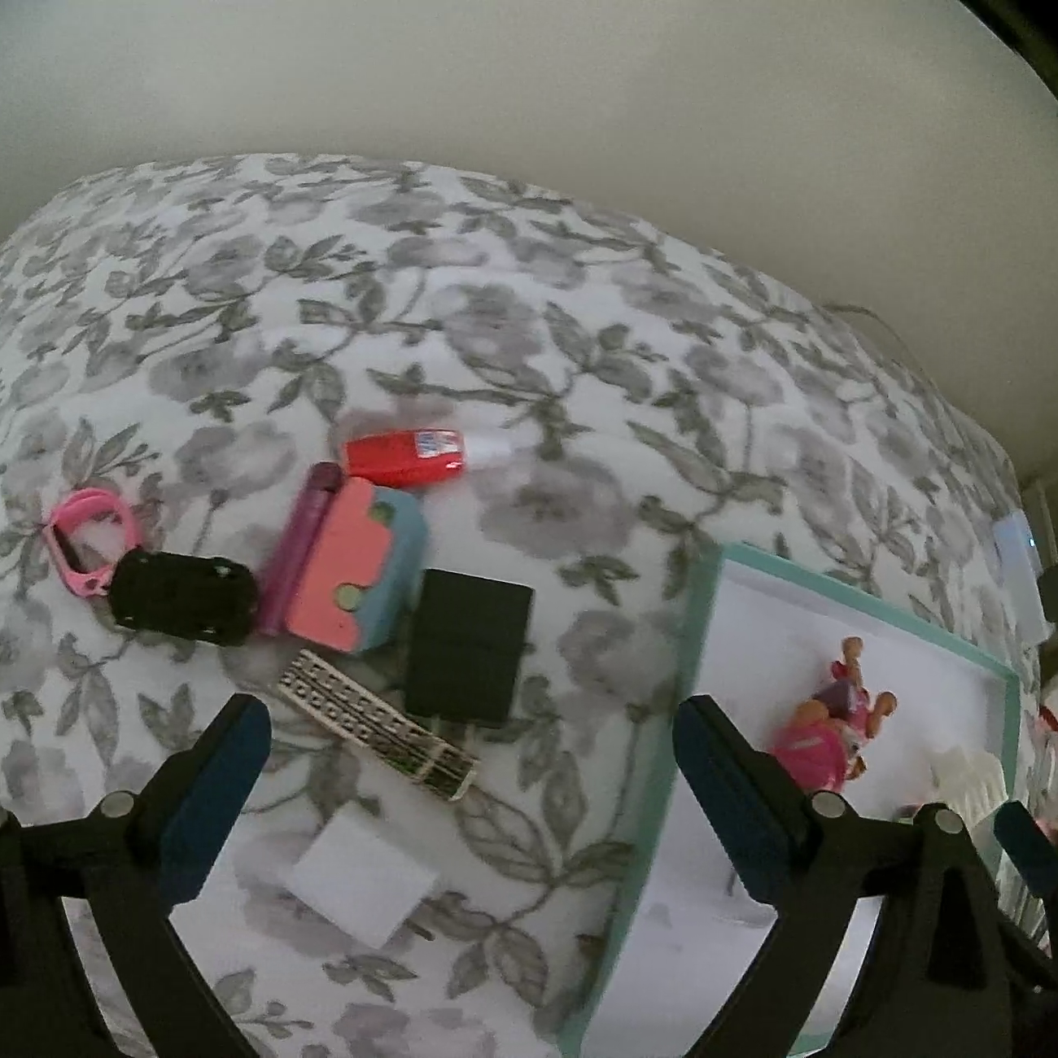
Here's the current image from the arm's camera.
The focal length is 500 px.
Input: A robot reported the red tube as the less distant object compared with the white square block located at (366, 878). Was that report accurate?
Output: No
Input: To set a sponge in the same half of the image as the white square block located at (366, 878), should the robot put it in the left or right half?
Output: Left
